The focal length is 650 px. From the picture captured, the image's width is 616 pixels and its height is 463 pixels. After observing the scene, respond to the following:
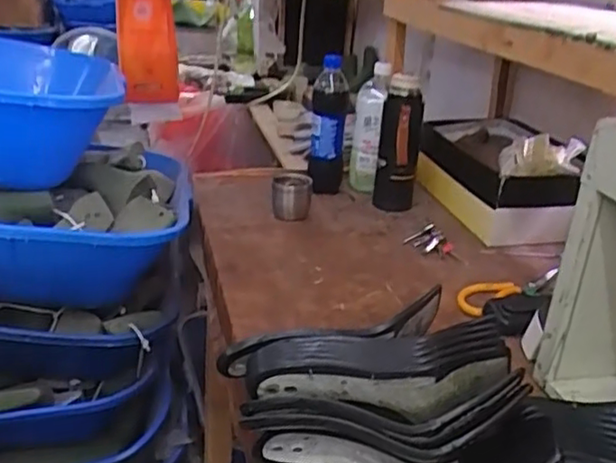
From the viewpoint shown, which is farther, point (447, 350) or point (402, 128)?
point (402, 128)

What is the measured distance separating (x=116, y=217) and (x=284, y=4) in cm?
98.2

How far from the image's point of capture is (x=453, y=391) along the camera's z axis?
56.3cm

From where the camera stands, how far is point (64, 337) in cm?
100.0

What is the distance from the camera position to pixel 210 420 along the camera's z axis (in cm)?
105.6

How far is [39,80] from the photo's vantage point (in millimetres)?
1355

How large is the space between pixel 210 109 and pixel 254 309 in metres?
0.982

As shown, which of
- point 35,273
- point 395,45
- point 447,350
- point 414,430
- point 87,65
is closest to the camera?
point 414,430

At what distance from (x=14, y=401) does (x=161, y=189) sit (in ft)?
1.384

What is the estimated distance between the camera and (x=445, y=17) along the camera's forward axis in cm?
91.2

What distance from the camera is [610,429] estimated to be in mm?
541

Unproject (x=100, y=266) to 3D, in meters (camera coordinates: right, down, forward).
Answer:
(-0.302, 0.051, 0.947)

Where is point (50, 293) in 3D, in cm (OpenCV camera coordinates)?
(-39.6, 9.5, 99.6)

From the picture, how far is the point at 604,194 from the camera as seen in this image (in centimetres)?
57.3

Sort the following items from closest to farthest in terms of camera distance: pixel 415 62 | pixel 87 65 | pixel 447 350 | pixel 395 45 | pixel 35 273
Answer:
pixel 447 350
pixel 35 273
pixel 395 45
pixel 87 65
pixel 415 62

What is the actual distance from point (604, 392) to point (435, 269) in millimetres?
273

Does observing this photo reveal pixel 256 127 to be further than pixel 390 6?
Yes

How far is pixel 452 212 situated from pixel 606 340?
413 millimetres

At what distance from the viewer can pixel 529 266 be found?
0.931 meters

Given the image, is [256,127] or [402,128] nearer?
[402,128]

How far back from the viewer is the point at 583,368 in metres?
0.659

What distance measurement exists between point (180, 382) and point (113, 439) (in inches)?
7.77

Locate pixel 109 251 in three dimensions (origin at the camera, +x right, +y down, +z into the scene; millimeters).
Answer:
(-281, 29, 920)
